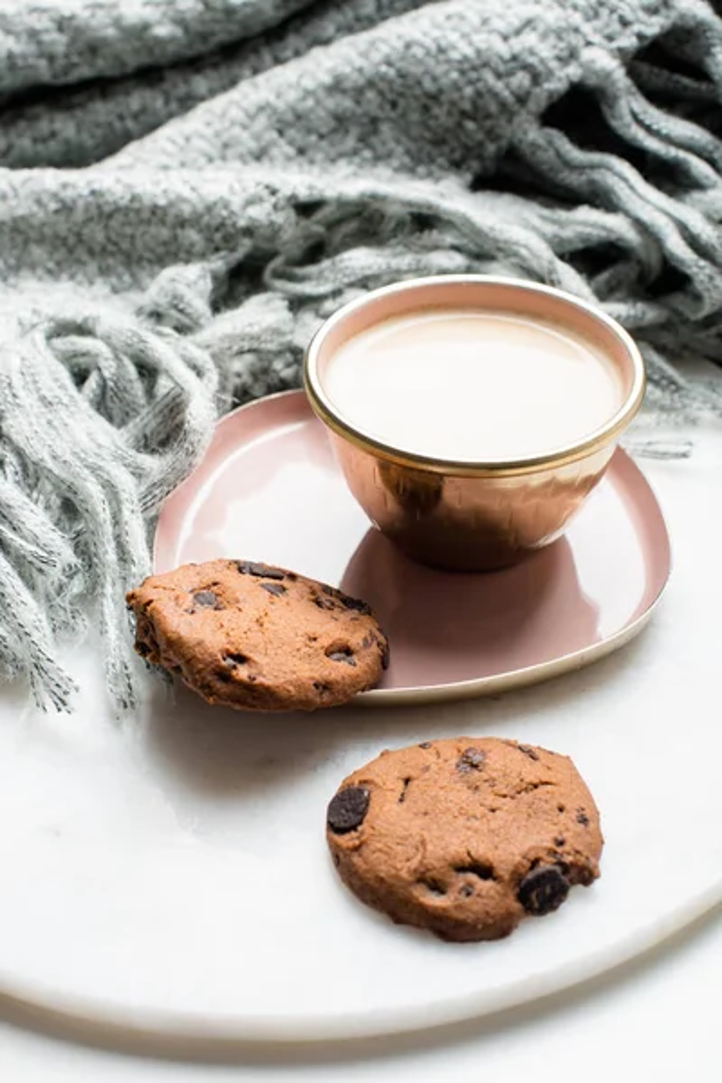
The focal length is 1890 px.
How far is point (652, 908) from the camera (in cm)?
46.2
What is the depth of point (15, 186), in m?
0.623
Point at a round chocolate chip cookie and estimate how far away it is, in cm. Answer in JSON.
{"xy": [464, 834], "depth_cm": 46.4}
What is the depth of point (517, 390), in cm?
54.2
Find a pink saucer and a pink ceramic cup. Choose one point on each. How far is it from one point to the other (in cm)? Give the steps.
Pink saucer: pixel (416, 601), depth ≈ 53.5 cm
Pink ceramic cup: pixel (468, 488), depth ≈ 50.8 cm
Offset across the image ≈ 3.4 cm
Depth offset = 53.5 - 50.8 = 2.7 cm
Total distance = √(offset across the image² + depth offset²) = √(3.4² + 2.7²) = 4.3 cm
